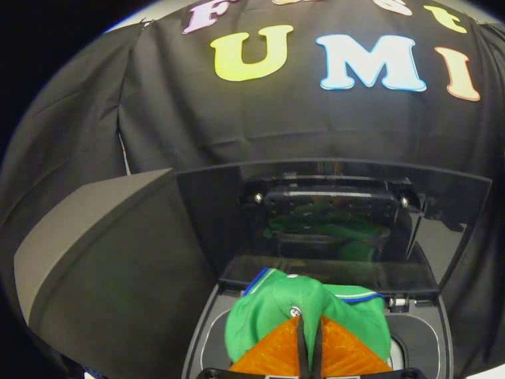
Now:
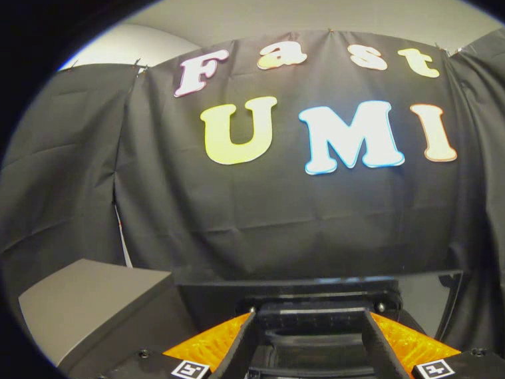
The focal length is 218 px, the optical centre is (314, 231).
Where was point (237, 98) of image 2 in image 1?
[250, 28]
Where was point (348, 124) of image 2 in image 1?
[369, 50]
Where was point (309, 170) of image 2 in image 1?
[324, 86]
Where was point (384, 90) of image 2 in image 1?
[409, 31]
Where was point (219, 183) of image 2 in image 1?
[229, 99]
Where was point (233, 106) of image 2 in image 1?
[245, 34]
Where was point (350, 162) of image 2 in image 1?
[368, 82]
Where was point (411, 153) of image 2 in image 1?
[433, 84]
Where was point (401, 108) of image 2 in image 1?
[425, 47]
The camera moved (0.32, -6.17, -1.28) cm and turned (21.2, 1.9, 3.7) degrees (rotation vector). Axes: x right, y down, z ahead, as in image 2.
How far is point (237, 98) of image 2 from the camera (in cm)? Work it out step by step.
In image 1: (250, 28)
Lens distortion: too large to triangulate
Depth: about 71.7 cm
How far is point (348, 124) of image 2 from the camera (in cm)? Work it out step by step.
In image 1: (369, 50)
Lens distortion: too large to triangulate
Depth: about 70.3 cm
